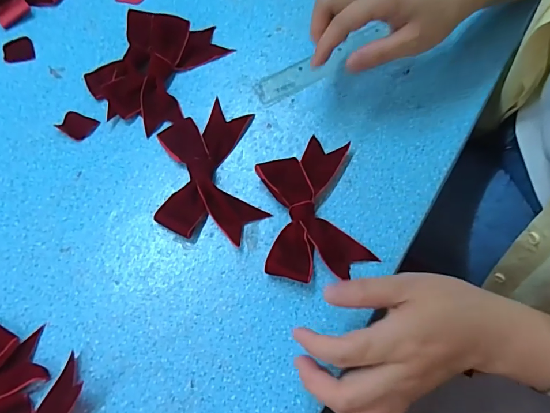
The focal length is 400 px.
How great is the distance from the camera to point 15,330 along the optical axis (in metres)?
0.328

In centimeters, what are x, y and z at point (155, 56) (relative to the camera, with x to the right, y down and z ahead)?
(-12.6, -15.9, 41.8)

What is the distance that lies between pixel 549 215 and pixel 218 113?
319 mm

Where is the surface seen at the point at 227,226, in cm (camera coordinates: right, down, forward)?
(-4.2, 1.8, 35.4)

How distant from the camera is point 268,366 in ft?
1.023

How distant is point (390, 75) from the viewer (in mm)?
411

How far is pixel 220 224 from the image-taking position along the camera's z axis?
354mm

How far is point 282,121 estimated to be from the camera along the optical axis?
399 millimetres

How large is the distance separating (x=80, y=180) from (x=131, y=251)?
0.094 metres

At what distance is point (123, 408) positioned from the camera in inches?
11.95

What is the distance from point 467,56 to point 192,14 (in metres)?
0.307

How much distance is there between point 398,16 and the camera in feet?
1.093

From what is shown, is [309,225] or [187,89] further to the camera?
[187,89]

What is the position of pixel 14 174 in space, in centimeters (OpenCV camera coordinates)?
(-25.5, -3.1, 38.9)

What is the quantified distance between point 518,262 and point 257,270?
0.890 ft

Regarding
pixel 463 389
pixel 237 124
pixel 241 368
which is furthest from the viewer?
pixel 463 389

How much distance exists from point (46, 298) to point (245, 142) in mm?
225

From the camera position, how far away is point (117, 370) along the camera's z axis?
31.5 cm

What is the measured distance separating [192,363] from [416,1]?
0.347 meters

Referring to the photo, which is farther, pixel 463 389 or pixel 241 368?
pixel 463 389

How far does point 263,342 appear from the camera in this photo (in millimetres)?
319

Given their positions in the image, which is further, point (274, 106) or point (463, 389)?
point (463, 389)

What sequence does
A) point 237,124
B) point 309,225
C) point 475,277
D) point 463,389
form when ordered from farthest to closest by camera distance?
point 463,389
point 475,277
point 237,124
point 309,225
